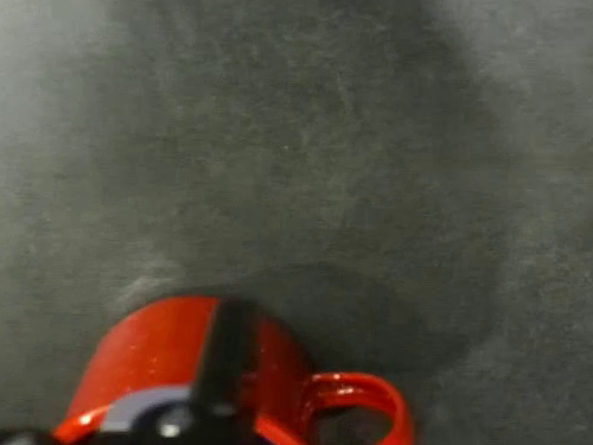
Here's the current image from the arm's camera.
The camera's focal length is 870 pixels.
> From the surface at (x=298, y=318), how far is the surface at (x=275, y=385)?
around 52 mm
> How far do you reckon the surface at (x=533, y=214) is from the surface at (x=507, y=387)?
around 66 mm
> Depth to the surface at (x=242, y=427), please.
around 122 mm
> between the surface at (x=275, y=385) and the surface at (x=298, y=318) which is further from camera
the surface at (x=298, y=318)
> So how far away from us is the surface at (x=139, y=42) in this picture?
around 274 mm
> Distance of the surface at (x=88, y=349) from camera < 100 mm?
no
